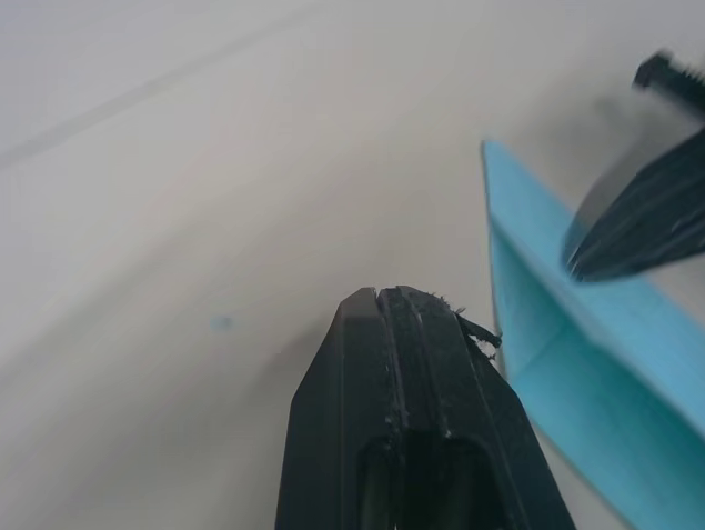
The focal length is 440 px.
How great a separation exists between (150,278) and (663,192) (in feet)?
0.465

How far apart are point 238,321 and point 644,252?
110 millimetres

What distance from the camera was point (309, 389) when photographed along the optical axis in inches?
2.62

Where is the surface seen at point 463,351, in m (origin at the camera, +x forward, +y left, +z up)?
(0.067, -0.017, -0.013)

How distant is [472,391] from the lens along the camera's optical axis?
0.203ft

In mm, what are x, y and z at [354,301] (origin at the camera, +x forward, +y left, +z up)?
(82, 0, -7)

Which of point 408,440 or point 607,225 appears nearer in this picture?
point 408,440

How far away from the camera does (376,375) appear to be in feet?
0.205

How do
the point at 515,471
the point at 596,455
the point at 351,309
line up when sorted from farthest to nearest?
the point at 596,455, the point at 351,309, the point at 515,471

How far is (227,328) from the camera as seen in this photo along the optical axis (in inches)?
4.26

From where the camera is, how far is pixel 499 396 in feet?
0.208

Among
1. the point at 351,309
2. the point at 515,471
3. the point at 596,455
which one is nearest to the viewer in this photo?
the point at 515,471

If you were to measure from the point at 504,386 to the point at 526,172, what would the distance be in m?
0.118

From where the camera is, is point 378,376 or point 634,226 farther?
point 634,226

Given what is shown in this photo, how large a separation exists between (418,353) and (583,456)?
2.90 inches

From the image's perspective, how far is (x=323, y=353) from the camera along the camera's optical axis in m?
0.071

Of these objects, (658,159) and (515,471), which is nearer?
(515,471)

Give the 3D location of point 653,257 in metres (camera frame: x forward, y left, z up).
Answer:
(0.117, -0.081, 0.002)

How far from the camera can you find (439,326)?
0.232 feet

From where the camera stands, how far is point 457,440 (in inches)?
2.20

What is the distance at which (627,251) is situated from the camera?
12.0cm
